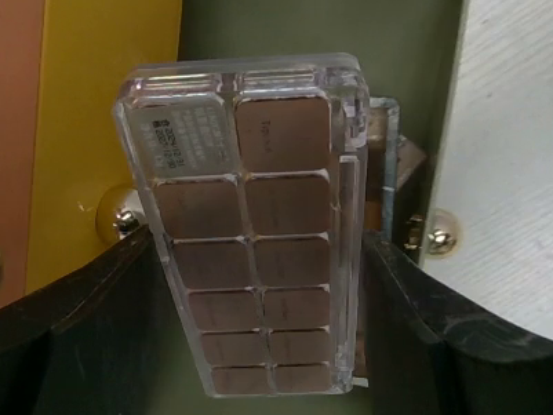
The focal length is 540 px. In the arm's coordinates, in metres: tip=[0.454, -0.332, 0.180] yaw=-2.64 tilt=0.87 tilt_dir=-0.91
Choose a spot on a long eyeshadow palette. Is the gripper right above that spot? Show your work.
Long eyeshadow palette: at (244, 146)
Going straight down, the gripper lands at: (262, 239)
Error right in the picture ≈ 0.003 m
Error up in the picture ≈ 0.024 m
Picture right, in the arm's axes = (cos(yaw), sin(yaw)) = (cos(-2.64), sin(-2.64)) = (-0.877, -0.481)
Picture up, in the arm's axes = (-sin(yaw), cos(yaw)) = (0.481, -0.877)
Move = error right × picture right + error up × picture up = 0.003 × (-0.877, -0.481) + 0.024 × (0.481, -0.877) = (0.009, -0.022) m
New position = tip + move = (0.454, -0.332) + (0.009, -0.022) = (0.463, -0.354) m
Distance to move = √(0.009² + (-0.022)²) = 0.024 m
Lined up (within 0.02 m)? 0.024 ≥ 0.02, so no
